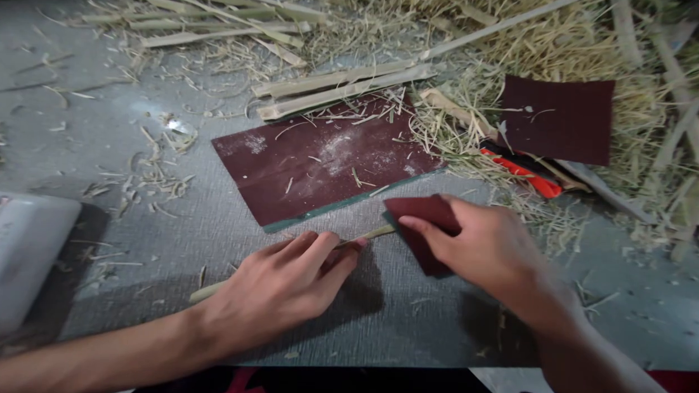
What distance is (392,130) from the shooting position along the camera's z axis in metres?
0.20

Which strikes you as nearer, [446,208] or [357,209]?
[446,208]

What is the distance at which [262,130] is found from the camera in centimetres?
18.2

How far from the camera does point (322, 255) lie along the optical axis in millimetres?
127

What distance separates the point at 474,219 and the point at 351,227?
0.11m

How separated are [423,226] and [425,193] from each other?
0.185 ft

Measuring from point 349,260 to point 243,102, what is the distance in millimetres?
238

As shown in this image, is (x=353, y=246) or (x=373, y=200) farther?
(x=373, y=200)

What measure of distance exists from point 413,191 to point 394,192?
0.02m

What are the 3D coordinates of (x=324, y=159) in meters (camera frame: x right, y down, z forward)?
(-0.027, -0.053, 0.190)

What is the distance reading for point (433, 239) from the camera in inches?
6.37

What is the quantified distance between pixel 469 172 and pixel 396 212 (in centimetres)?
11.4

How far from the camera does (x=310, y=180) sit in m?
0.18

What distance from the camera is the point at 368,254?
0.609 ft

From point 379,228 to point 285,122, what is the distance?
0.599 ft

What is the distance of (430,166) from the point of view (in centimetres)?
20.6

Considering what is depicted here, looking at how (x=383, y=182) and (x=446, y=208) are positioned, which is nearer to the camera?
(x=446, y=208)

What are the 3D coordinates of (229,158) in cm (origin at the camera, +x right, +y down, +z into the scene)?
(-12.1, -5.1, 17.2)

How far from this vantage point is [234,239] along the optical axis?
168 millimetres

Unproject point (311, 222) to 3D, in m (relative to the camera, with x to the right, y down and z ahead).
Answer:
(-0.040, 0.036, 0.181)

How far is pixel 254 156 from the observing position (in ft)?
0.58
